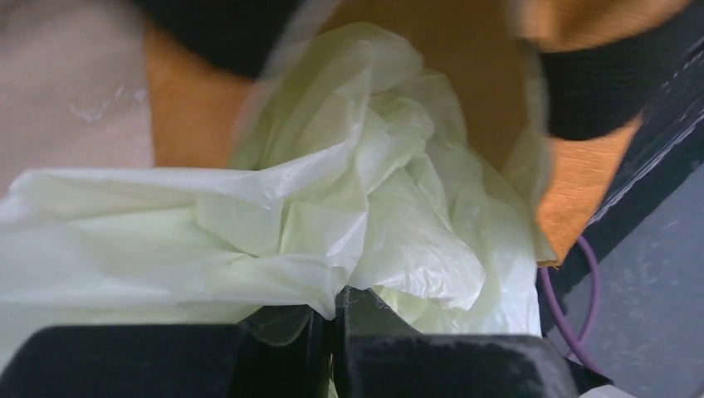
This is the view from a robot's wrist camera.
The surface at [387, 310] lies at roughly 3.5 inches from the camera.
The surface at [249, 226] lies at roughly 4.8 inches from the camera.
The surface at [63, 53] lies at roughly 8.9 inches from the camera.
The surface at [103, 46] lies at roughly 9.1 inches from the camera.
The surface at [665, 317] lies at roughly 16.4 inches from the camera.
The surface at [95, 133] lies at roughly 9.1 inches from the camera.
